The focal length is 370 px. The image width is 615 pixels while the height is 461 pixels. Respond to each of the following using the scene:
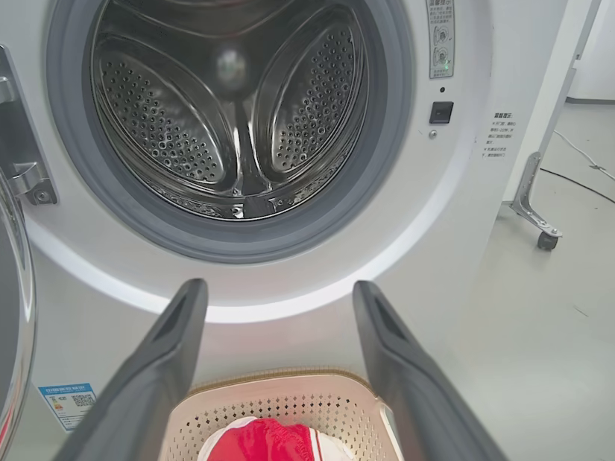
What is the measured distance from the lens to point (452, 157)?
1.334 feet

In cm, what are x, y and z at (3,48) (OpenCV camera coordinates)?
(-23.3, -14.1, 27.0)

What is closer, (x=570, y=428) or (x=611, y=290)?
(x=570, y=428)

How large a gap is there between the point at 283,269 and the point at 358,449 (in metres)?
0.27

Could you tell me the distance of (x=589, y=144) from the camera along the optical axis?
2087mm

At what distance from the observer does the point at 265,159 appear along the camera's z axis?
73.1 cm

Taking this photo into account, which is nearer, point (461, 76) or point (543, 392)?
point (461, 76)

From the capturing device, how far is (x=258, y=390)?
1.539 feet

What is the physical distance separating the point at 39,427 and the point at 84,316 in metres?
0.29

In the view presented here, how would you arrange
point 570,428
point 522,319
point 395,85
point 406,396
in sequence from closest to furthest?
point 406,396 < point 395,85 < point 570,428 < point 522,319

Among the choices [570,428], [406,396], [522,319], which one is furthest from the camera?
[522,319]

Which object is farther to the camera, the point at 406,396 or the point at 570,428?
the point at 570,428

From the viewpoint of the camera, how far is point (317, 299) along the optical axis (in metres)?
0.46

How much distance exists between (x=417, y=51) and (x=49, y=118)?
0.33m

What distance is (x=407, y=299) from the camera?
0.48 m

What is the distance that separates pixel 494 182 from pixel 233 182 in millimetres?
492

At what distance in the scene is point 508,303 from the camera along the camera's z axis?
847 millimetres

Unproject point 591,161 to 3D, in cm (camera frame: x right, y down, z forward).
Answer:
(135.2, -32.5, 180.5)

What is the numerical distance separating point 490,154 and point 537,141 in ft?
2.72

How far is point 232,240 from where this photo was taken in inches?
16.14

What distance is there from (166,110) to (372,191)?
0.46 metres

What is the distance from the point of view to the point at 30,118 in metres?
0.30

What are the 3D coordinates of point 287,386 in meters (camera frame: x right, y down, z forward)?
(-0.026, 0.210, 0.477)
